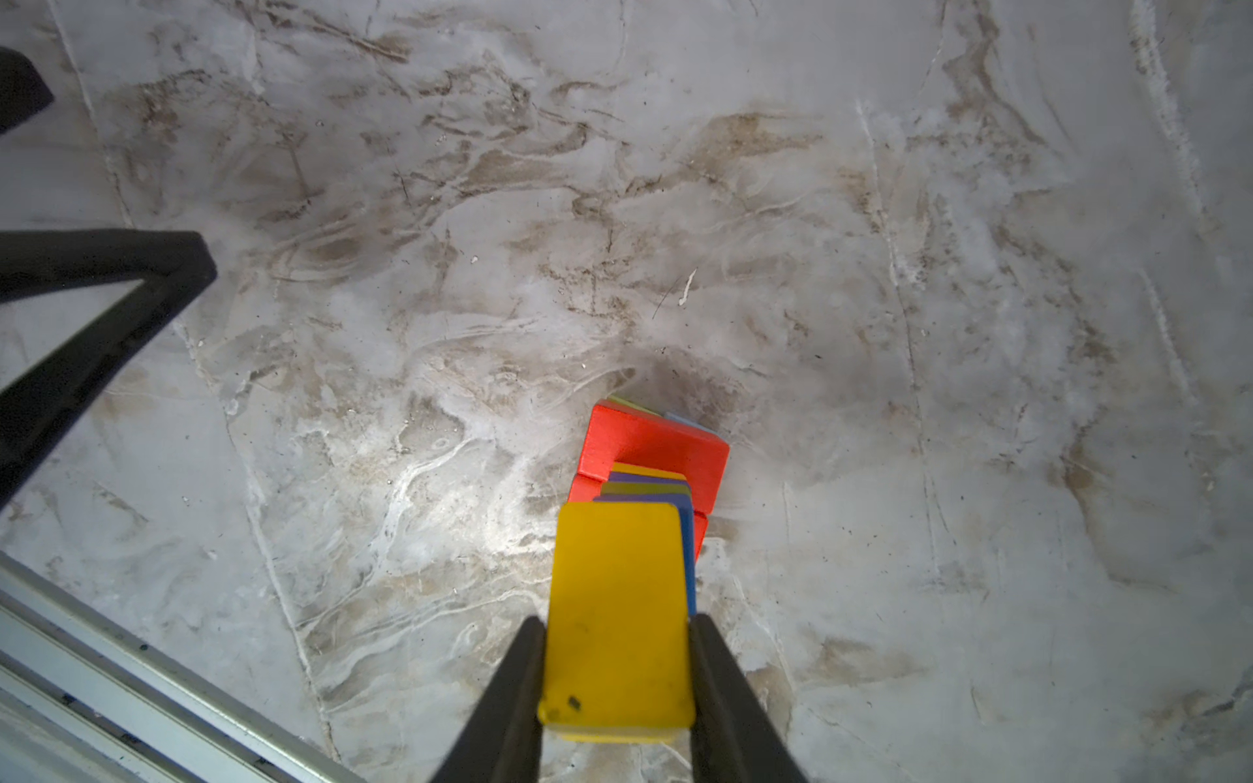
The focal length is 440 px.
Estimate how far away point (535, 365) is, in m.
0.229
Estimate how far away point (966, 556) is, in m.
0.225
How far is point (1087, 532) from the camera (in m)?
0.222
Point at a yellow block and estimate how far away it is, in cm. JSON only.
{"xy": [615, 654], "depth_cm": 8.5}
